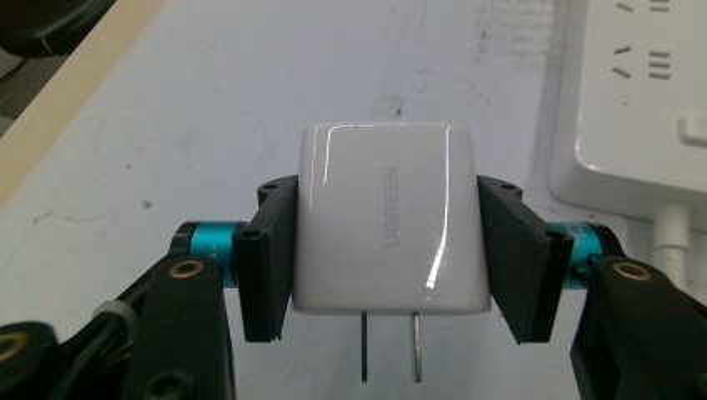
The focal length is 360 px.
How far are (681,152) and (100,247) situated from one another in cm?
27.1

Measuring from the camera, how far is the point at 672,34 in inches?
6.36

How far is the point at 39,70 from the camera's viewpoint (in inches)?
51.16

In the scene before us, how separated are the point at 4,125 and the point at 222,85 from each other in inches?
51.39

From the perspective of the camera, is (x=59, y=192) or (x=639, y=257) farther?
(x=59, y=192)

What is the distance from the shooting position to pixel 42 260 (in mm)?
196

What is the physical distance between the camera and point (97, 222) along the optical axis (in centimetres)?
20.1

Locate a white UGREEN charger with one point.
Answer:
(387, 220)

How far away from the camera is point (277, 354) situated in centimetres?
15.7

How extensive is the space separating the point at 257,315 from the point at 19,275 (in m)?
0.20

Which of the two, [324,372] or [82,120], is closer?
[324,372]

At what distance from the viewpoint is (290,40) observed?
239 mm

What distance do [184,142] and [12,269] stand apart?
0.11 meters

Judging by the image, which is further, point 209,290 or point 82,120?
point 82,120

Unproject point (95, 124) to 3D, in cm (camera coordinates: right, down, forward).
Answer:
(-16.8, -4.9, 23.4)

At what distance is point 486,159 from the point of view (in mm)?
182

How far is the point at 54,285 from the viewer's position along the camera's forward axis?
0.19m

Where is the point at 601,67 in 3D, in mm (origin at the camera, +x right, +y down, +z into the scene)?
(110, -59, 160)
